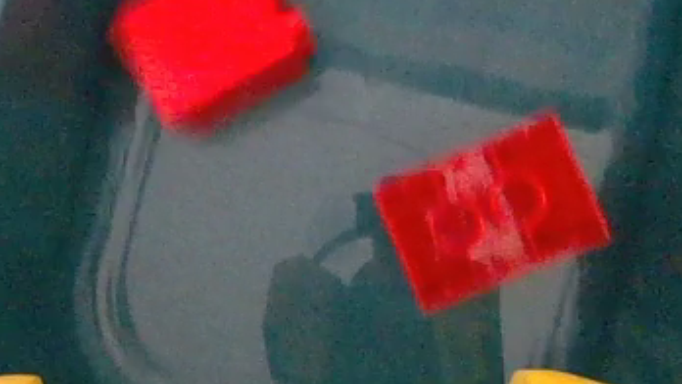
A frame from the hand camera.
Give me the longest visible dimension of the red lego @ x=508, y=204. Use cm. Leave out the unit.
4.7
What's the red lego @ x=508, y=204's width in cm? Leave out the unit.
3.2
